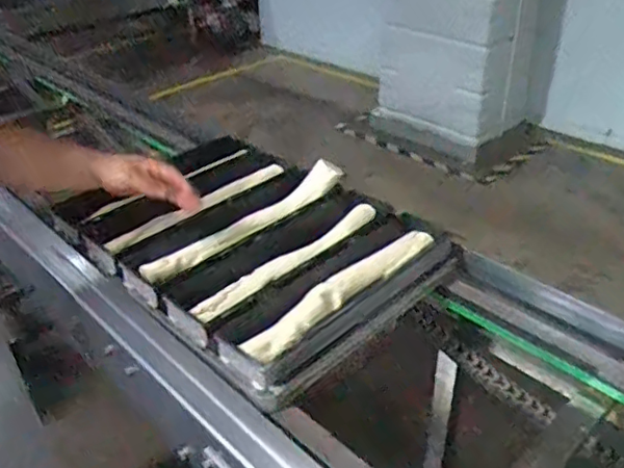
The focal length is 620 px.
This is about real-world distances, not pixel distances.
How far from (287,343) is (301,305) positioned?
0.068 metres

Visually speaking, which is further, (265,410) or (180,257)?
(180,257)

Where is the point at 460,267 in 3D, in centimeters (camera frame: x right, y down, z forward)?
(22.7, 5.2, 94.1)

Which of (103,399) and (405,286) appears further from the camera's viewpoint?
(103,399)

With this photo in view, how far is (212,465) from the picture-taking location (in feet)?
2.449

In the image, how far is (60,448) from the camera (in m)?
1.025

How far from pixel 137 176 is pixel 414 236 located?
43.9cm

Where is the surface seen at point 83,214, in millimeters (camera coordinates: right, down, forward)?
(-408, -34, 1101)

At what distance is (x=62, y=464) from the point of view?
1.040 m

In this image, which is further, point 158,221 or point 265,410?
point 158,221

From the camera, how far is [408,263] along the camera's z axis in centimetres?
91.3

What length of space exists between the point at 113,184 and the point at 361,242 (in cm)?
40.5

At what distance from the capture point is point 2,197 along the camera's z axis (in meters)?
1.050

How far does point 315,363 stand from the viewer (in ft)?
2.526

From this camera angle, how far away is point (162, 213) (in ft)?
3.562

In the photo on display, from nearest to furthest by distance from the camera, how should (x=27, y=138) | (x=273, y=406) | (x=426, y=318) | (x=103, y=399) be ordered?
(x=273, y=406)
(x=27, y=138)
(x=426, y=318)
(x=103, y=399)

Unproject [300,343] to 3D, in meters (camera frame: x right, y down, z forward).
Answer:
(-0.014, 0.133, 0.745)

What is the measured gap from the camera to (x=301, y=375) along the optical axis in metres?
0.750

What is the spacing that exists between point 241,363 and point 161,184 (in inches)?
14.11

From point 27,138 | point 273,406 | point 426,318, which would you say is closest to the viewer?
point 273,406

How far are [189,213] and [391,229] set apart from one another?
361 mm

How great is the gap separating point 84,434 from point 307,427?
1.680ft

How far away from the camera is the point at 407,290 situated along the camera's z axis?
87.4 cm
